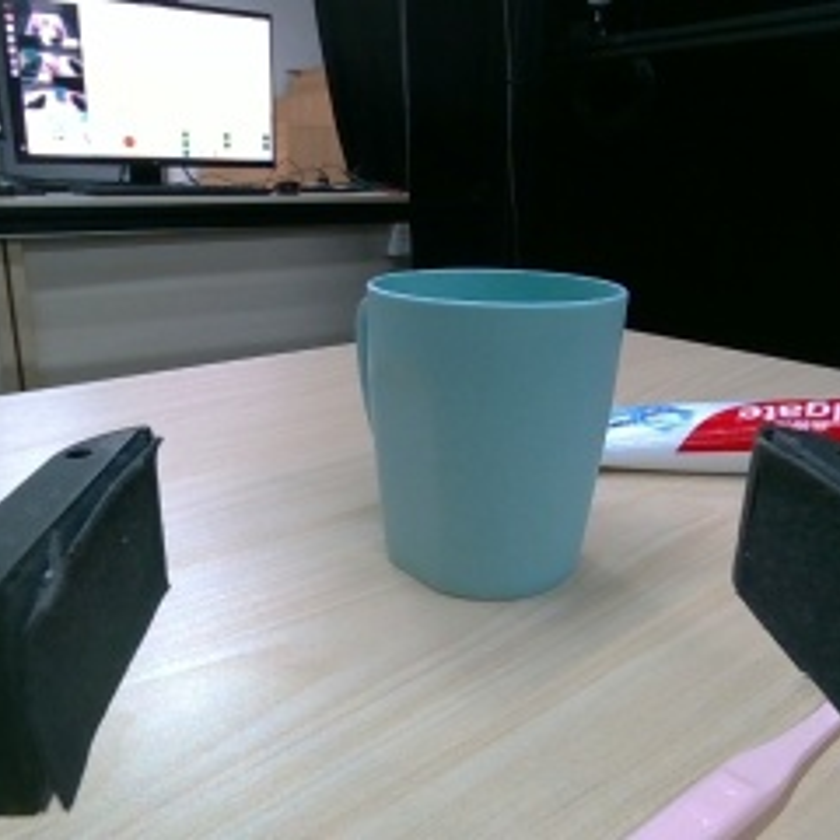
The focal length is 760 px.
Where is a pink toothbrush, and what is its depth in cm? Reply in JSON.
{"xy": [736, 796], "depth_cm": 17.3}
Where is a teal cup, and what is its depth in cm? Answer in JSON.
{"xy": [491, 341], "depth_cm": 22.0}
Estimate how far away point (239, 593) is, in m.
0.258
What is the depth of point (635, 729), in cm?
19.6
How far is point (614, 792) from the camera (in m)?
0.175
